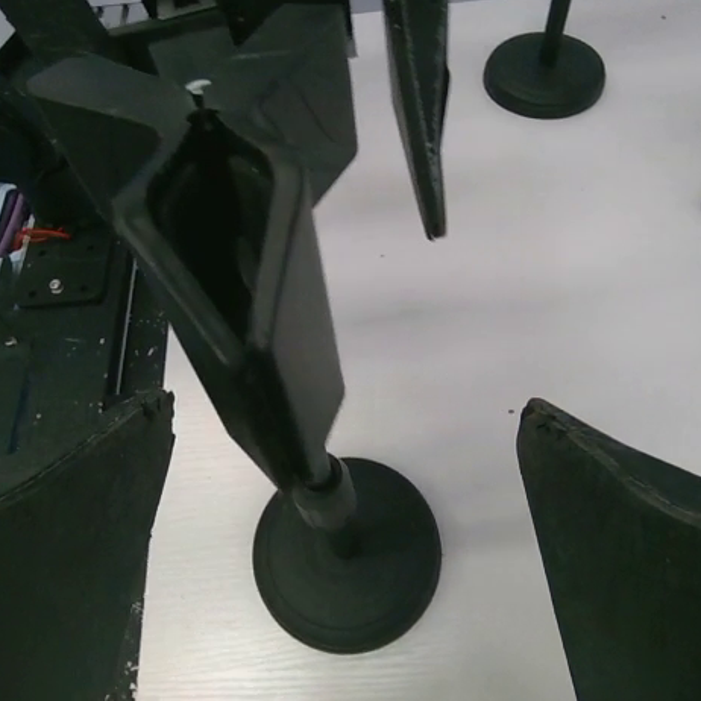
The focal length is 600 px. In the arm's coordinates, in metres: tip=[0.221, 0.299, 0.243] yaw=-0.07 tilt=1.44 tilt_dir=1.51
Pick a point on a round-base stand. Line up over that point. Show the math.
Round-base stand: pixel (355, 603)
Going straight down, the gripper lands at: (365, 574)
Error right in the image ≈ -0.005 m
Error up in the image ≈ -0.014 m
Image right, in the arm's axes = (cos(yaw), sin(yaw)) = (cos(-0.07), sin(-0.07)) = (0.998, -0.070)
Image up, in the arm's axes = (-sin(yaw), cos(yaw)) = (0.070, 0.998)
Move = error right * image right + error up * image up = -0.005 * (0.998, -0.070) + (-0.014) * (0.070, 0.998) = (-0.006, -0.014) m
Goal = tip + move = (0.221, 0.299) + (-0.006, -0.014) = (0.215, 0.285) m
Distance to move = sqrt((-0.006)^2 + (-0.014)^2) = 0.015 m
Already lined up (within 0.02 m)? 0.015 < 0.02, so yes
